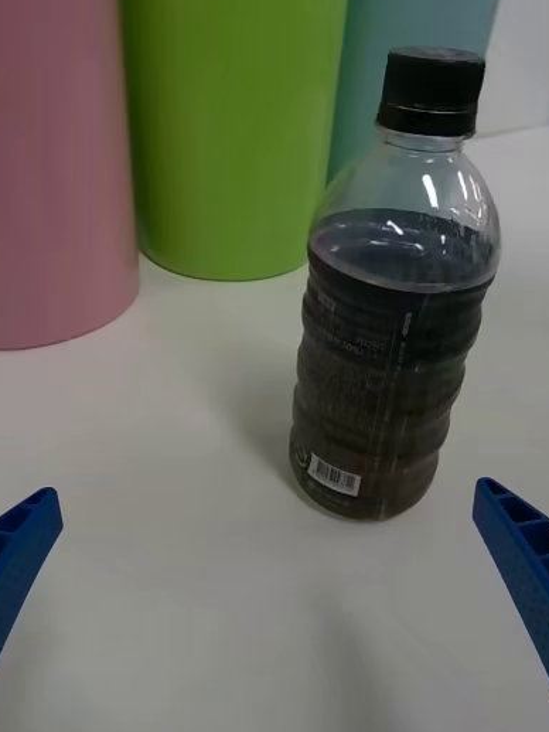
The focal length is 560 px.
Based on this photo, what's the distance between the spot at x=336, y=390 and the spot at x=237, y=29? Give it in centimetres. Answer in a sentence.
Measured point to point, the spot at x=336, y=390 and the spot at x=237, y=29 are 23.2 centimetres apart.

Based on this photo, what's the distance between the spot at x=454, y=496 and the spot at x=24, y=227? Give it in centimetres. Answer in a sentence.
Measured point to point, the spot at x=454, y=496 and the spot at x=24, y=227 are 26.0 centimetres apart.

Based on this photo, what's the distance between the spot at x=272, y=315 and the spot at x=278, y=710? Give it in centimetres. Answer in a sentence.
Measured point to point, the spot at x=272, y=315 and the spot at x=278, y=710 are 24.8 centimetres apart.

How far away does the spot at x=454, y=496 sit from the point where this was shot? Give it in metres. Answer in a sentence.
The z-distance from the camera to the spot at x=454, y=496 is 0.259 metres.

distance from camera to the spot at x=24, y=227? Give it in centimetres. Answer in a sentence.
The distance from the camera to the spot at x=24, y=227 is 29.6 centimetres.

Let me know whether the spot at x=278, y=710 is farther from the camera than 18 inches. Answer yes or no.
No.

